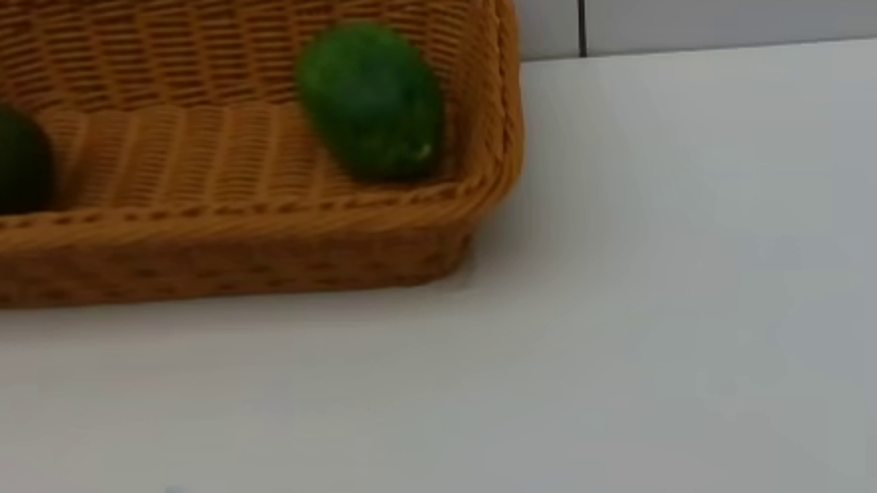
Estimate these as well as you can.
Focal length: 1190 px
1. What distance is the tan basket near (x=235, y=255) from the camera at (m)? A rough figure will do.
I'd say 0.51 m.
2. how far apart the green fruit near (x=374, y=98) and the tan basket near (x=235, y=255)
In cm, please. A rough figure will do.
Roughly 10 cm in a straight line.
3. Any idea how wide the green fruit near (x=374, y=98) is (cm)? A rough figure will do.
That'd be about 7 cm.
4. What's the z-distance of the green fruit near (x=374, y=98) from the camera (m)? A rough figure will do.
I'd estimate 0.56 m.
